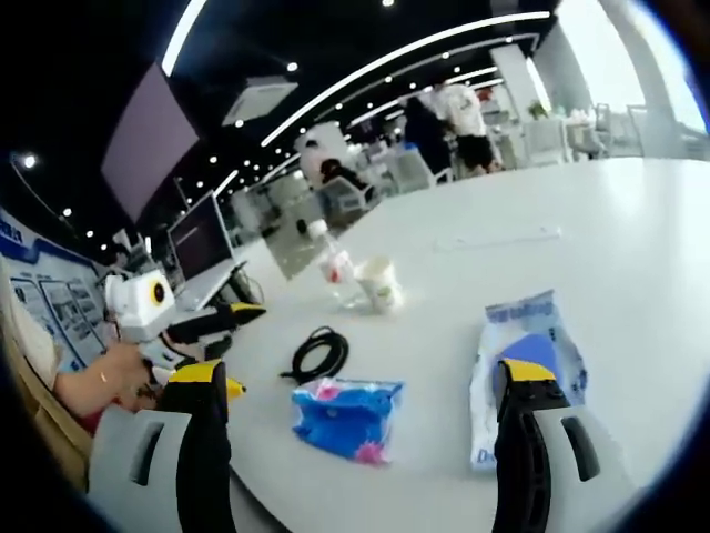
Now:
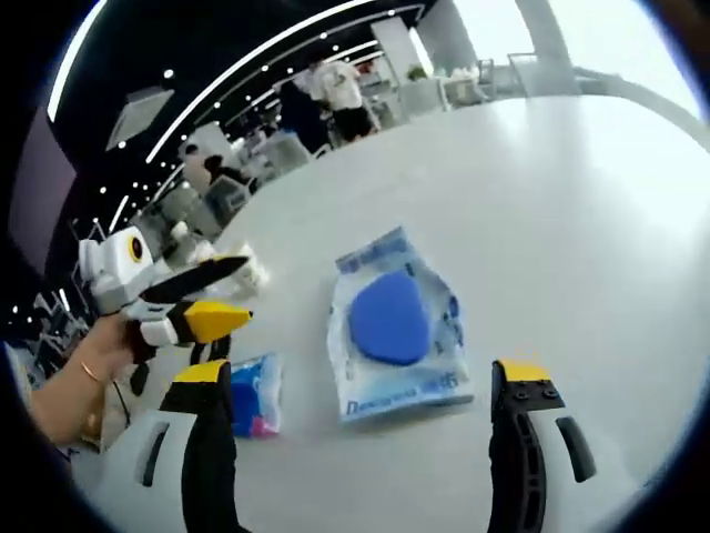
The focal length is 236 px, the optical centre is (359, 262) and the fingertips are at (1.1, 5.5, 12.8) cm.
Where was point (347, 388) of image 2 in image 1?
[484, 437]
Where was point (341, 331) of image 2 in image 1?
[485, 380]
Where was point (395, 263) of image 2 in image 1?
[540, 325]
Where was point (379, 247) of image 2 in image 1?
[530, 306]
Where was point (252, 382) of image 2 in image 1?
[376, 407]
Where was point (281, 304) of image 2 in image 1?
[413, 332]
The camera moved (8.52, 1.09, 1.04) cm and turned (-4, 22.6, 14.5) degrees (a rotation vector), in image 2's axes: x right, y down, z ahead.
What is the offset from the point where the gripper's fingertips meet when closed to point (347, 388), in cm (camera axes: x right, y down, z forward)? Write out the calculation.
Same point in image 1: (484, 437)
Lens distortion: too large to triangulate
Estimated depth ≈ 17.9 cm
Right of the camera ≈ -1.0 cm
Down from the camera ≈ 10.6 cm
Offset = (right, down, depth) − fingertips = (-1.0, 10.6, 17.9) − (1.1, 5.5, 12.8) = (-2.1, 5.1, 5.1) cm
Would the fingertips close on that exact spot? no
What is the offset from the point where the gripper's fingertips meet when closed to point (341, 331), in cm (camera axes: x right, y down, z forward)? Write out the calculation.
Same point in image 1: (485, 380)
Lens distortion: too large to triangulate
Estimated depth ≈ 23.3 cm
Right of the camera ≈ -1.9 cm
Down from the camera ≈ 7.0 cm
Offset = (right, down, depth) − fingertips = (-1.9, 7.0, 23.3) − (1.1, 5.5, 12.8) = (-3.0, 1.5, 10.5) cm
Would the fingertips close on that exact spot? no
